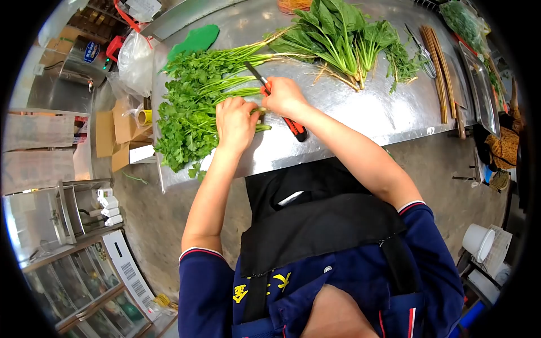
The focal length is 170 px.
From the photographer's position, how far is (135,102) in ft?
3.385

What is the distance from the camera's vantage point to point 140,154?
1.013m

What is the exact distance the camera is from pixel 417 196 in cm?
18.2

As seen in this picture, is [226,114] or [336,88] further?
[336,88]

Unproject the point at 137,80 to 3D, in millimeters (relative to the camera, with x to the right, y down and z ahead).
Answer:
(-549, -382, 510)

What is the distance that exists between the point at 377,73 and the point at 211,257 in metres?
0.569

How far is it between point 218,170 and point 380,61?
0.512 metres

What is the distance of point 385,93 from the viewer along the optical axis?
33.6cm

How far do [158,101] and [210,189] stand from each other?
15.84 inches

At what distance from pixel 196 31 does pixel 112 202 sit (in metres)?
2.056

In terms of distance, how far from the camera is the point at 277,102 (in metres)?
0.292

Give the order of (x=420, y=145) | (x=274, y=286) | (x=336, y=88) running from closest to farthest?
(x=274, y=286) → (x=336, y=88) → (x=420, y=145)

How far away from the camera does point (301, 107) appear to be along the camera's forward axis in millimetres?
277

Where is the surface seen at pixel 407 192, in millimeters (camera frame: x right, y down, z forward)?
(208, 34, 192)

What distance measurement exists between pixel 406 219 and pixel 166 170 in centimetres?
58.1

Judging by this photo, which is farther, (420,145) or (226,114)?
(420,145)

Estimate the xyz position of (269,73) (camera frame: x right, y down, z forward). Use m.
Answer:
(0.009, -0.245, 0.391)

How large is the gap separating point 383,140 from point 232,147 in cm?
35.0

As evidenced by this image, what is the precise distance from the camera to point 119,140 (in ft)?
3.297

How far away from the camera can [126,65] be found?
434 millimetres

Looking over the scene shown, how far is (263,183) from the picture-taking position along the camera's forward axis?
1.620 ft

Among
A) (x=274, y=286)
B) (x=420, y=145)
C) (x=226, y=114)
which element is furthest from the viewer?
(x=420, y=145)
